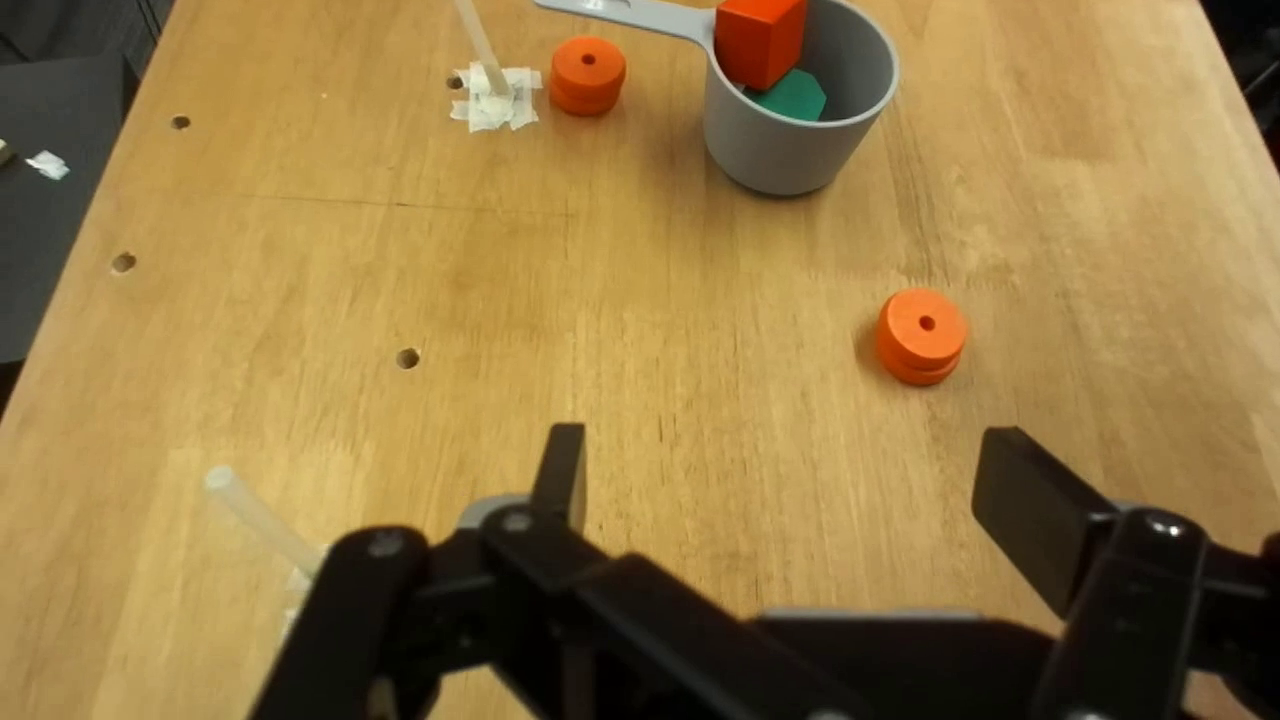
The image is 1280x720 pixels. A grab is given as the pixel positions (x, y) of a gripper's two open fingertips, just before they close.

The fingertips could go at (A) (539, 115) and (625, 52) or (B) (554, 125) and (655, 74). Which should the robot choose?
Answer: A

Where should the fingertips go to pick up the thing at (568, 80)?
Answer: [[534, 112], [633, 57]]

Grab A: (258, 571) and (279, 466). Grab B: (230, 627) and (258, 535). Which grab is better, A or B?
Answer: A

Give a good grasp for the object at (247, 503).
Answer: [[218, 546], [321, 500]]

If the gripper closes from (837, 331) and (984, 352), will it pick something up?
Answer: Yes

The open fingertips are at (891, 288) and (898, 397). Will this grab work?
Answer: Yes

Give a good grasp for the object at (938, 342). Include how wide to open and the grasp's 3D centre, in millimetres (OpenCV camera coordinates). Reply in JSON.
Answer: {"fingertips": [[857, 300], [969, 390]], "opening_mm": 62, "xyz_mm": [120, -9, 328]}

